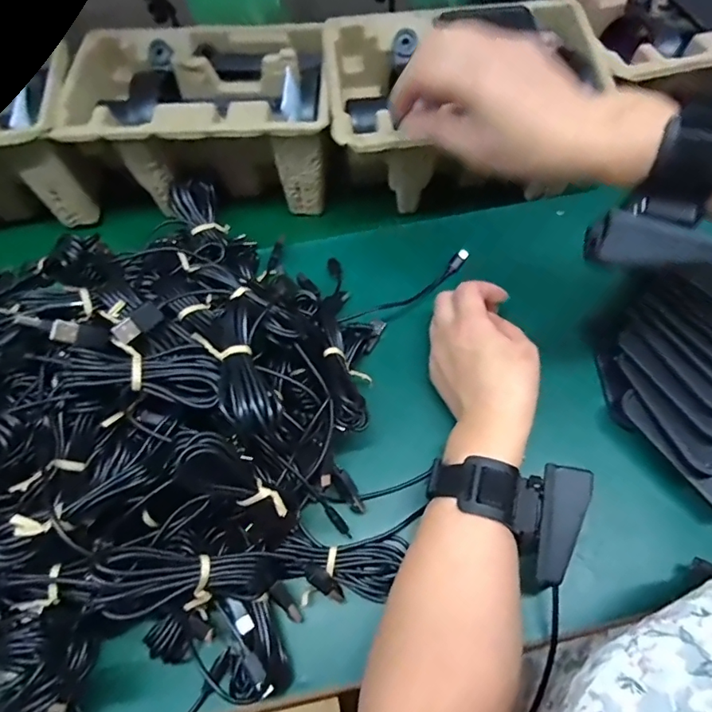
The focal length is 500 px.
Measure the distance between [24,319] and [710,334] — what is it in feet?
1.549

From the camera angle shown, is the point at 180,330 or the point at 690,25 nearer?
the point at 180,330

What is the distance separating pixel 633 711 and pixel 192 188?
0.470 metres

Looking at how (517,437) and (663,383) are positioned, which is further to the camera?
(663,383)

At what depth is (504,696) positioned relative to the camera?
253mm

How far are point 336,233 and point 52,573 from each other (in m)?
0.355

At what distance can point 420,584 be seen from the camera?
28.4 centimetres

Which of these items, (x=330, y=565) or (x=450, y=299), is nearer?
(x=330, y=565)

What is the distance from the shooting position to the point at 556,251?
16.86 inches

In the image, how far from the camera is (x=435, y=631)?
0.269 m

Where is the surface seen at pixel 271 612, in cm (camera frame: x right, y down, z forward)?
(-5.2, 15.9, 31.0)

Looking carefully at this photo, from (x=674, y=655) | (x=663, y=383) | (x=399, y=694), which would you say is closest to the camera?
(x=674, y=655)

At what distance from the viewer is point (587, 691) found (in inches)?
7.73

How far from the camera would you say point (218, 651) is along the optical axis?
30.4cm

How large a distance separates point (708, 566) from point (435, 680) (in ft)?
0.624

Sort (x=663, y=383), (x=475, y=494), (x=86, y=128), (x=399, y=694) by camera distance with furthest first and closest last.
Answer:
(x=86, y=128), (x=663, y=383), (x=475, y=494), (x=399, y=694)

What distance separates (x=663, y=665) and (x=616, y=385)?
0.218 m

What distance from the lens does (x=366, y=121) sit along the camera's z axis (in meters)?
0.424

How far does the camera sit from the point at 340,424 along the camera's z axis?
1.076 ft

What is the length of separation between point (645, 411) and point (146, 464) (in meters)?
0.327

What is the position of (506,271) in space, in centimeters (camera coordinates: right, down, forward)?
(13.4, -7.5, 44.8)

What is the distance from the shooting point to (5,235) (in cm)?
50.5

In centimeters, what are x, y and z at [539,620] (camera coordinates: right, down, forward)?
(11.6, 16.6, 31.6)
